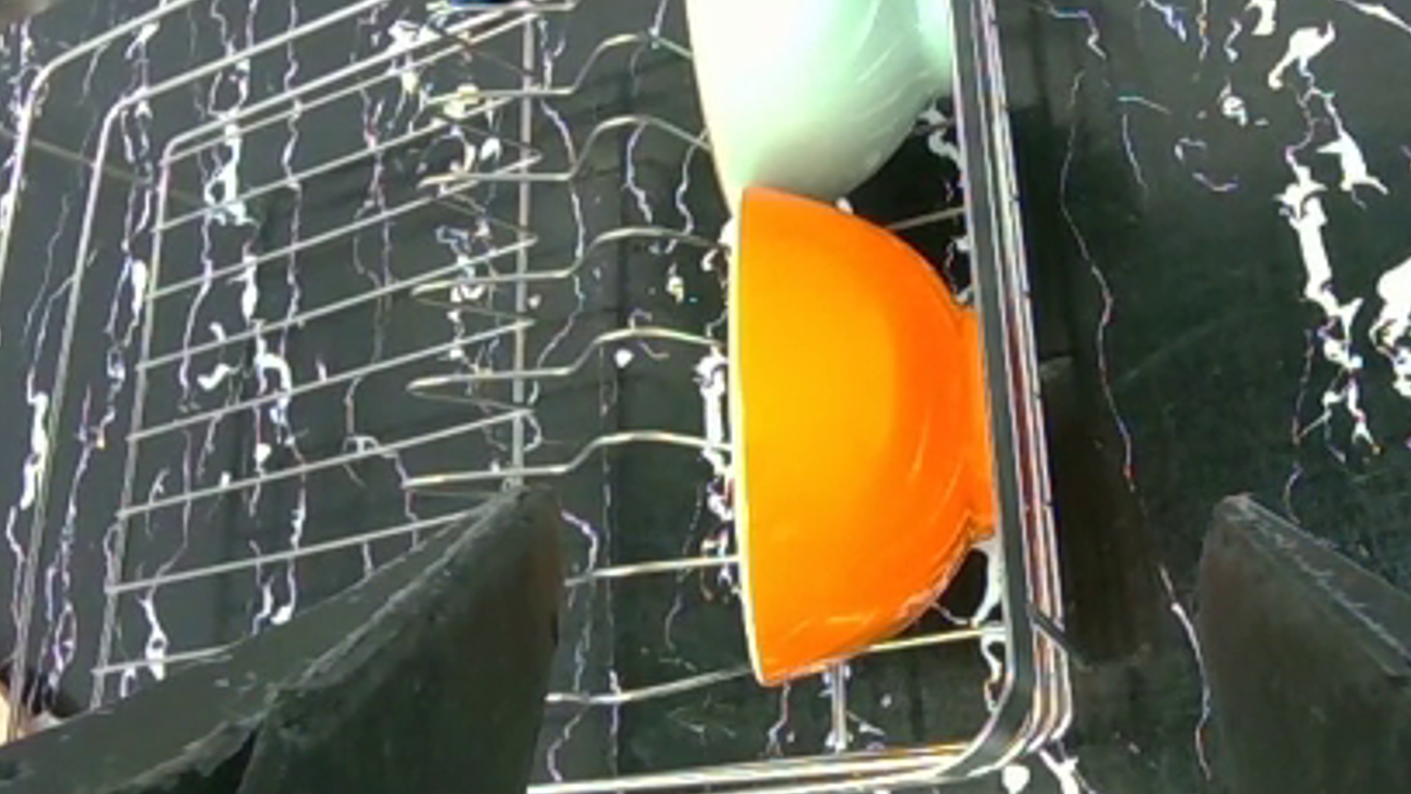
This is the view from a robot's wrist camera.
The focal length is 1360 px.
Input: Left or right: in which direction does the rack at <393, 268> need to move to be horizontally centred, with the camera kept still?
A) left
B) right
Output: B
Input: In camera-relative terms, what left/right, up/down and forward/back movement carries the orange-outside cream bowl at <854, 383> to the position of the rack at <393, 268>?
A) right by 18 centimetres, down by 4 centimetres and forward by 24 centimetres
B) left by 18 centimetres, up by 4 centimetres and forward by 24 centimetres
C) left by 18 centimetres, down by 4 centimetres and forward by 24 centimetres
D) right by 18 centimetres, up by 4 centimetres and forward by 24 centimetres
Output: B
